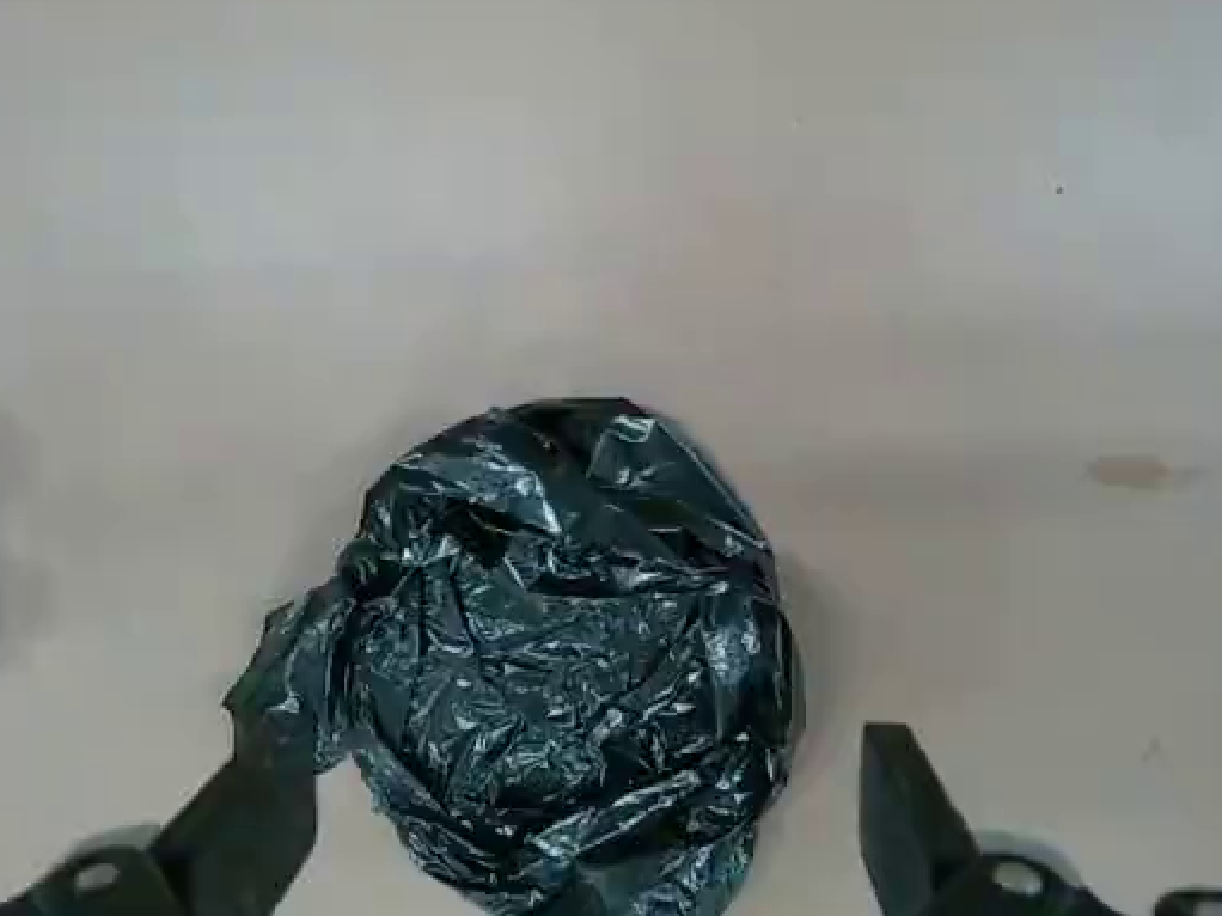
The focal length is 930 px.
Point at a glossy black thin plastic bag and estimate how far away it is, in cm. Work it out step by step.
Location: (546, 651)
Endpoints: (367, 504), (760, 813)
Apparent span = √((760 − 367)² + (813 − 504)²) = 500 px
Real span ≈ 32.7 cm
Depth = focal length × real span ÷ apparent span = 930 × 32.7 ÷ 500 = 60.8 cm
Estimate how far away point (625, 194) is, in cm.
59.1
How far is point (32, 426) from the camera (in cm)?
63.4
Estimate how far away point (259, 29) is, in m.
0.579
